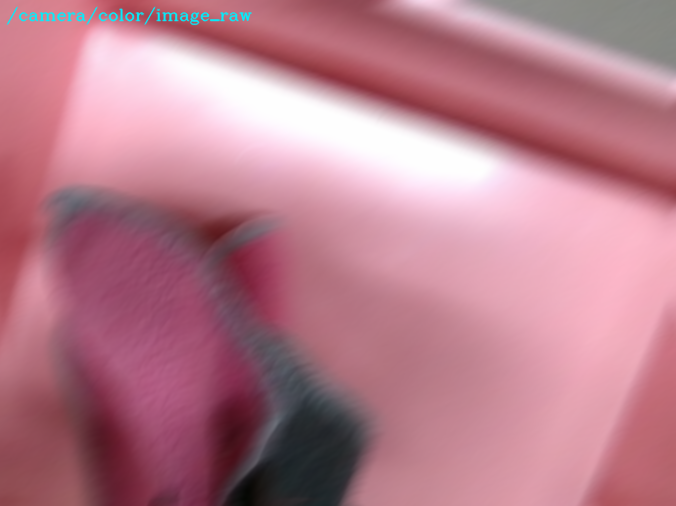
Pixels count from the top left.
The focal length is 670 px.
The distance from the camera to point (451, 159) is twenty-three centimetres.
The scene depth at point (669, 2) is twenty-three centimetres.
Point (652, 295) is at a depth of twenty-five centimetres.
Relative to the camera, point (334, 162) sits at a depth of twenty-three centimetres.
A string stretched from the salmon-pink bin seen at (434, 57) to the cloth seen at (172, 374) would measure ten centimetres.
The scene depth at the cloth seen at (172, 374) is thirteen centimetres.
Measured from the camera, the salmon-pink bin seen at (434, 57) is sixteen centimetres away.
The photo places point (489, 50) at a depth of fourteen centimetres.
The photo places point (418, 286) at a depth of twenty-four centimetres.
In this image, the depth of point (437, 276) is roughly twenty-four centimetres.
